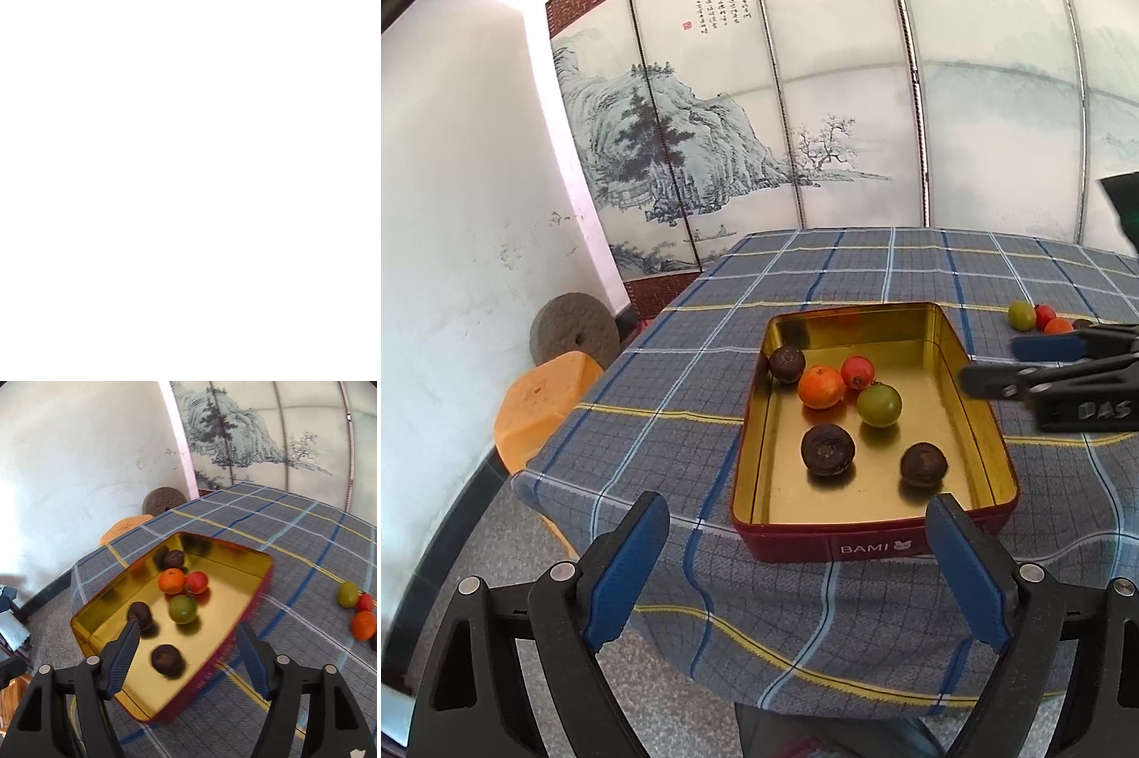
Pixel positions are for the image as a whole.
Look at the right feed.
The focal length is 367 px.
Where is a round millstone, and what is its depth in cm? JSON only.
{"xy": [574, 336], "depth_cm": 142.6}
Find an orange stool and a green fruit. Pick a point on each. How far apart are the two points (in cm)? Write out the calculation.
Orange stool: at (540, 397), depth ≈ 73.2 cm
Green fruit: at (879, 405), depth ≈ 28.3 cm
Offset across the image ≈ 68.3 cm
Depth offset = 73.2 − 28.3 = 44.9 cm
Total distance = √(offset across the image² + depth offset²) = √(68.3² + 44.9²) = 81.7 cm
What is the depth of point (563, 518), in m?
0.287
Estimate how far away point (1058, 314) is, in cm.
38.6
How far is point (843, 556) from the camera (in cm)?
21.3
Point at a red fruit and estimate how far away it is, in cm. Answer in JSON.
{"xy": [857, 371], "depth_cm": 32.3}
